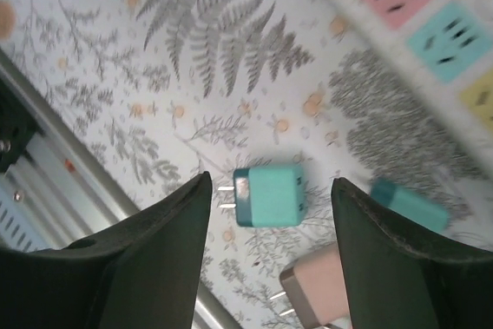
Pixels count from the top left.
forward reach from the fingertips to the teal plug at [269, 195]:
3.7 centimetres
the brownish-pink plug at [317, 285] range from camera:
21.8 centimetres
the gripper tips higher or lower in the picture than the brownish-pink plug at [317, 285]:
higher
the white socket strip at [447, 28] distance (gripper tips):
13.3 centimetres
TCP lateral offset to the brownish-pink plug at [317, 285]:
right: 2.9 centimetres
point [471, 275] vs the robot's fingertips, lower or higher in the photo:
lower
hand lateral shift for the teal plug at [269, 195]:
left: 0.2 centimetres
